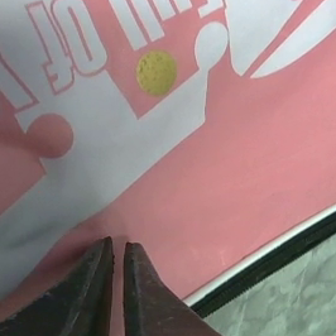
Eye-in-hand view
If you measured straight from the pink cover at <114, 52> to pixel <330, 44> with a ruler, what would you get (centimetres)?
9.1 centimetres
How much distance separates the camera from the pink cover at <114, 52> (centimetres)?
12.8 centimetres
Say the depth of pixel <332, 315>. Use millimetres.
251 millimetres
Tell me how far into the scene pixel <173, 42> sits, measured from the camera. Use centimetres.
13.7 centimetres
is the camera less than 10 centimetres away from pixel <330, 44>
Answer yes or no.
no
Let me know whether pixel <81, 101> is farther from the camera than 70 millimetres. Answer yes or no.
yes
